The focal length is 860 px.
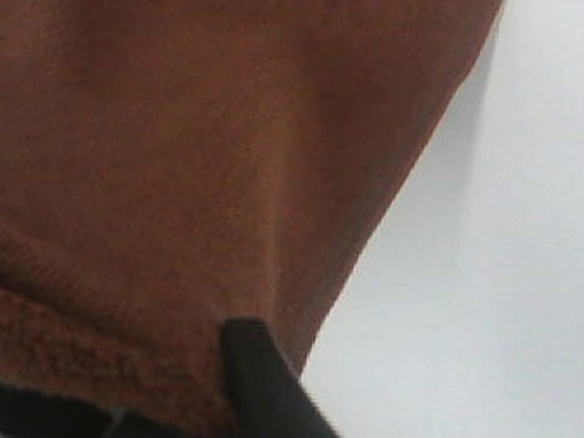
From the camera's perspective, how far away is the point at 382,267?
370mm

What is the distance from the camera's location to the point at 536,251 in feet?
1.165

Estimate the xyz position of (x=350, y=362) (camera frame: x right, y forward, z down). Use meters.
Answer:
(0.024, 0.367, 0.059)

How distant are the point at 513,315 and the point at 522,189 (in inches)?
1.98

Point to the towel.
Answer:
[110,54]

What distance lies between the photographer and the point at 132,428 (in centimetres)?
8.9

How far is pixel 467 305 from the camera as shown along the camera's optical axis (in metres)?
0.360

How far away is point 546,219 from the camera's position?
14.00 inches

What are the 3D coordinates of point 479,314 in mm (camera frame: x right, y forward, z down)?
(74, 358, 38)

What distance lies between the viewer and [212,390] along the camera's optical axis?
0.099 metres

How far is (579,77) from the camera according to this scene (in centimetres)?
35.7

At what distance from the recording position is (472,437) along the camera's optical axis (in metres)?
0.353

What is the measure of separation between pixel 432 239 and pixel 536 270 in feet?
0.135

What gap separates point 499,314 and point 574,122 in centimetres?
8.2

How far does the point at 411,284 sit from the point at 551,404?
0.223 ft
